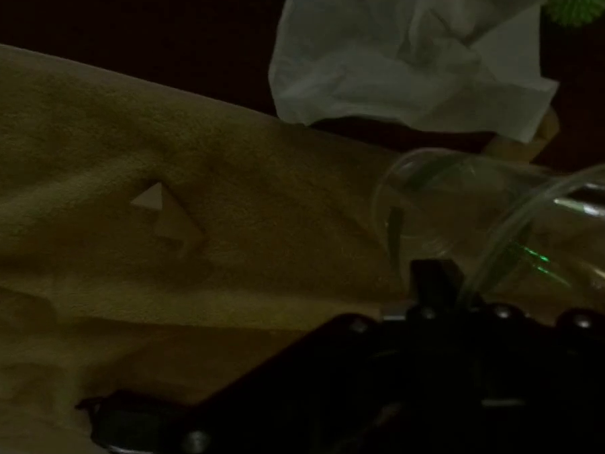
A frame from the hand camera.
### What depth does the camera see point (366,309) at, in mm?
435 mm

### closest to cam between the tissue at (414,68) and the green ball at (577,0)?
the green ball

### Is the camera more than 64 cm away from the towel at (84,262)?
no

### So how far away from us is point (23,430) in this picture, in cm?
68.3 cm

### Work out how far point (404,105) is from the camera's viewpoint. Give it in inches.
12.6 in

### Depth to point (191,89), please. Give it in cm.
35.8 cm

